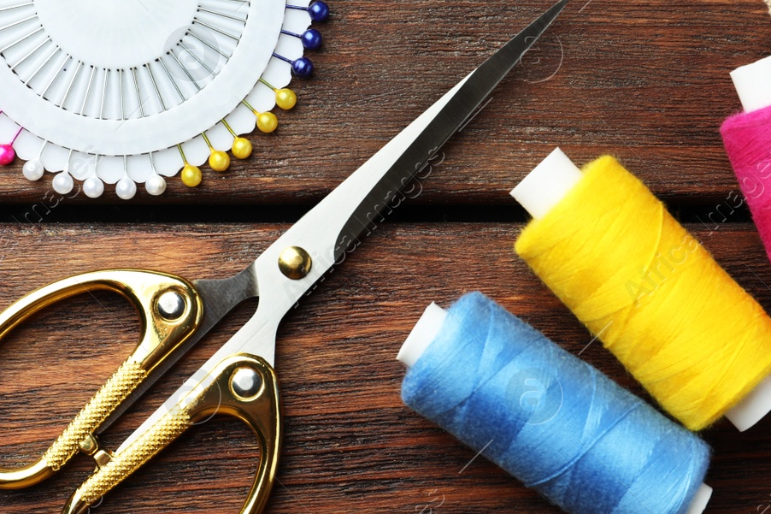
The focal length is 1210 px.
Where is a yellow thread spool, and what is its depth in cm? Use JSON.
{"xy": [650, 293], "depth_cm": 24.8}
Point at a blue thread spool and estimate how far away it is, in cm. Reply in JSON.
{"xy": [556, 423], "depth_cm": 24.7}
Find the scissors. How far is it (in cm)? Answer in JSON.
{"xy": [196, 318], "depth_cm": 25.6}
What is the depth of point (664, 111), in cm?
27.3
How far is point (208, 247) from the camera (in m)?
0.27
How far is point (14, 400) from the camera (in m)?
0.27
